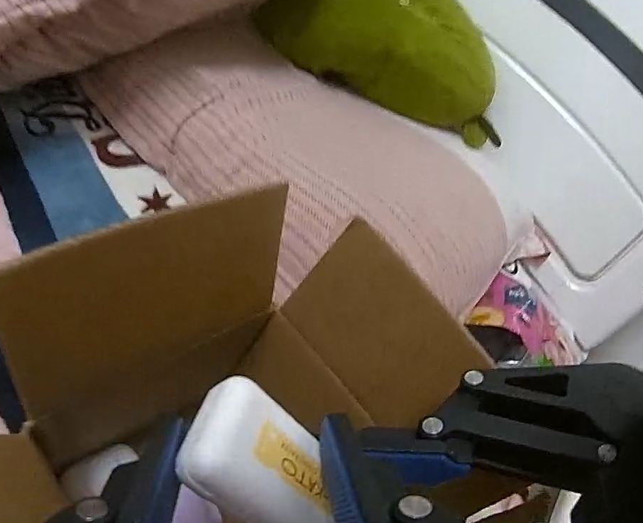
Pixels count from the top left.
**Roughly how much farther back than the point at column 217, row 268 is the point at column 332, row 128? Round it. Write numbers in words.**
twenty-seven centimetres

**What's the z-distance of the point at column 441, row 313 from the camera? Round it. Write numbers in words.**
eighteen centimetres

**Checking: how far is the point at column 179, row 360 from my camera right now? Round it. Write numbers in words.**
nineteen centimetres

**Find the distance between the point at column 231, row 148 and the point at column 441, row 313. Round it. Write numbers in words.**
twenty-seven centimetres

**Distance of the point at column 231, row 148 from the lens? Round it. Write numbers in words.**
thirty-eight centimetres

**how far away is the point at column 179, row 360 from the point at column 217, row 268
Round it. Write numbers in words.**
five centimetres

